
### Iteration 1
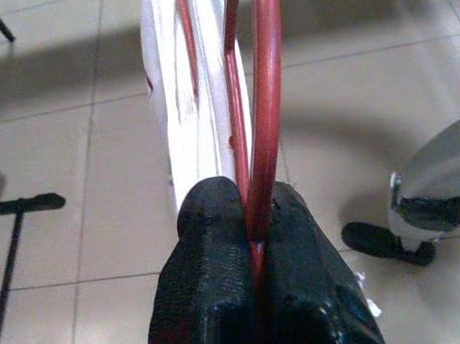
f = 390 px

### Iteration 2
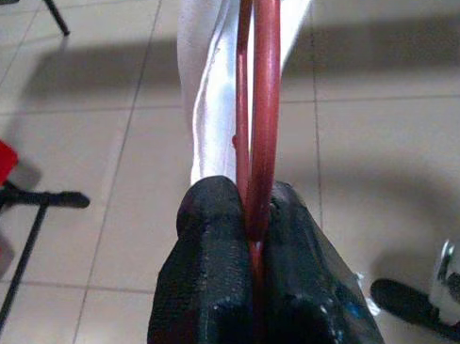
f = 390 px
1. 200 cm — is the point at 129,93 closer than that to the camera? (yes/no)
Yes
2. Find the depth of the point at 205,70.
15.0 cm
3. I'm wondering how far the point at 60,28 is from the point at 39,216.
69.5 cm
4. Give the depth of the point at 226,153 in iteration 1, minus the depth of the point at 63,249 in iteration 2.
-79.6 cm
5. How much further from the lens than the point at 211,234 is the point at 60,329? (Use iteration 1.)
78.0 cm
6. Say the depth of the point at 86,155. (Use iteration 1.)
104.2 cm
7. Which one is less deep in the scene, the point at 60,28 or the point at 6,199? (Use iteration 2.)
The point at 6,199
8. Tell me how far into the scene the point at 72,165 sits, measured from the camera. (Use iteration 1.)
103.5 cm
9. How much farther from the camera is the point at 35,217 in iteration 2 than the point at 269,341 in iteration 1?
91.4 cm
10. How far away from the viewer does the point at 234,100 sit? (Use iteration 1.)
12.4 cm
